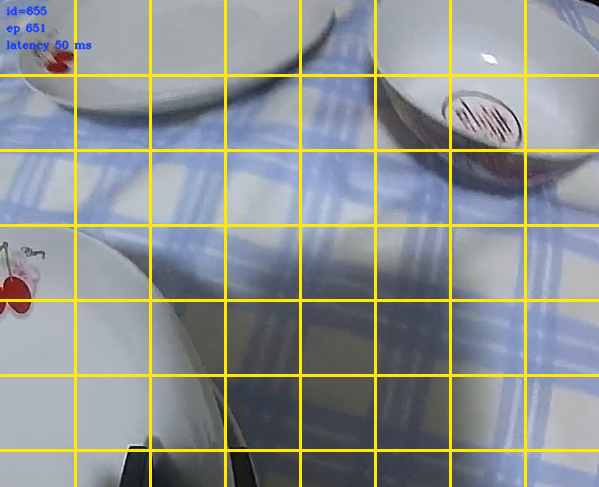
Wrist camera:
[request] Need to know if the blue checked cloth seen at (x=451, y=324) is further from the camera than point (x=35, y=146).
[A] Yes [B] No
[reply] [B] No
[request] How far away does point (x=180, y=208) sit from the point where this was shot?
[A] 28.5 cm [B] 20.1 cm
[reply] [B] 20.1 cm
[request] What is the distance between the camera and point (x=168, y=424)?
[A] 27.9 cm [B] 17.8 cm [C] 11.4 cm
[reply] [C] 11.4 cm
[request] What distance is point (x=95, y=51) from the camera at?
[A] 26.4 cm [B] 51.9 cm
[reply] [A] 26.4 cm
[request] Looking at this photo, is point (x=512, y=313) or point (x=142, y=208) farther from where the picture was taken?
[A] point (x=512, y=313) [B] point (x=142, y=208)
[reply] [B] point (x=142, y=208)
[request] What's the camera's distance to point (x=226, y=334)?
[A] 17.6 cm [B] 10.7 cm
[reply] [A] 17.6 cm
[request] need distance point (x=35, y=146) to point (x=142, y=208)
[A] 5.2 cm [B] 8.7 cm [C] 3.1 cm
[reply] [B] 8.7 cm
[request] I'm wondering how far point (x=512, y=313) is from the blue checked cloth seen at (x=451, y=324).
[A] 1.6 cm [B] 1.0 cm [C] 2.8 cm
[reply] [C] 2.8 cm
